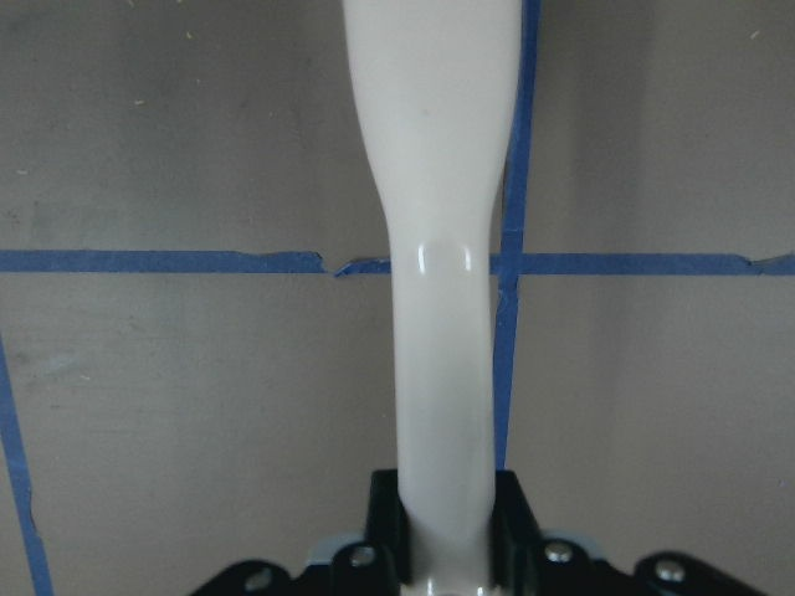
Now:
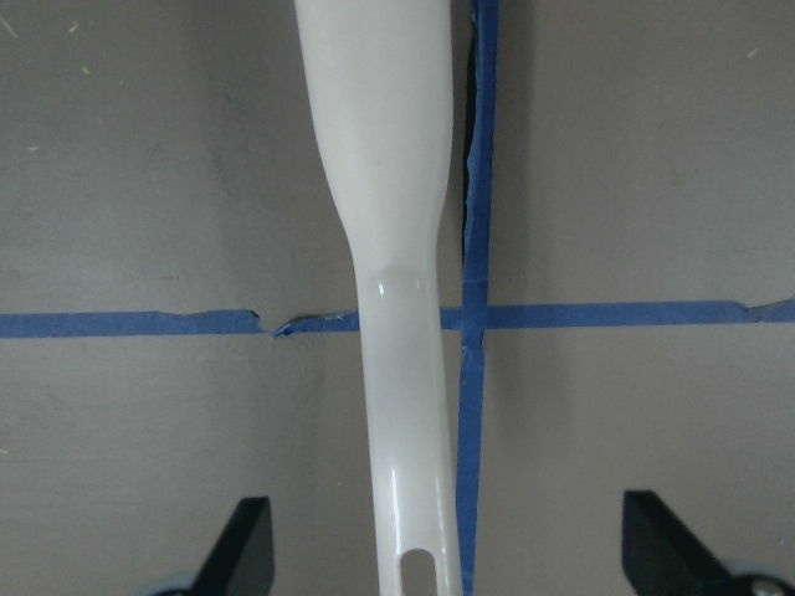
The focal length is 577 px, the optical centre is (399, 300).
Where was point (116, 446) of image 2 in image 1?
[187, 375]
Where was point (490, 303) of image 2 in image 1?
[524, 251]
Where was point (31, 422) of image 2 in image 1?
[114, 351]
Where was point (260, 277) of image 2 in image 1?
[325, 222]
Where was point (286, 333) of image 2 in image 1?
[345, 274]
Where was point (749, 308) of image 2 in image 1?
[752, 262]
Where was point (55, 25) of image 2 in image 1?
out of view
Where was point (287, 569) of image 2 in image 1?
[333, 497]
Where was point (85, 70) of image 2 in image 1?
[188, 36]
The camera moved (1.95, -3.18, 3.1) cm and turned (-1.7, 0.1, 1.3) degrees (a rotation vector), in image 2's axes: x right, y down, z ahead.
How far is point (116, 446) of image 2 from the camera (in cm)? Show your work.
Match in image 1: (187, 375)
Lens distortion: small
Without the rotation = (187, 375) rotated by (1.7, -0.1, -1.3) degrees = (188, 362)
Disparity in y = 362 − 446 = -84 px
Pixels from centre = 362 − 300 = 62 px
Depth = (focal length × move down − pixels from centre × move ahead) ÷ disparity = (577 × (-3.18) − 62 × 3.1) ÷ (-84) = (-1834.86 − 192.2) ÷ (-84) = -2027.06 ÷ (-84) = 24.1 cm
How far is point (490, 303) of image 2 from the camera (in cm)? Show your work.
Match in image 1: (524, 251)
Lens distortion: small
Without the rotation = (524, 251) rotated by (1.7, -0.1, -1.3) degrees = (522, 231)
Disparity in y = 231 − 303 = -72 px
Pixels from centre = 231 − 300 = -69 px
Depth = (focal length × move down − pixels from centre × move ahead) ÷ disparity = (577 × (-3.18) − (-69) × 3.1) ÷ (-72) = (-1834.86 − (-213.9)) ÷ (-72) = -1620.96 ÷ (-72) = 22.5 cm
